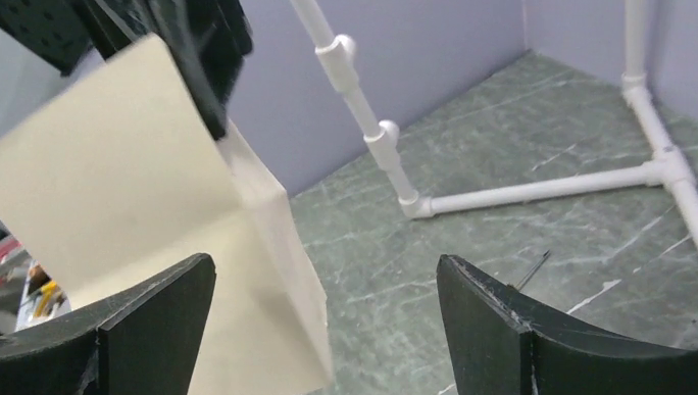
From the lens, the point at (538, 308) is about 9.4cm away.
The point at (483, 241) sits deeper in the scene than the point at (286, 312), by 50.1cm.
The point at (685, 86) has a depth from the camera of 65.9cm.
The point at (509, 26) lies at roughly 91.9cm from the camera.
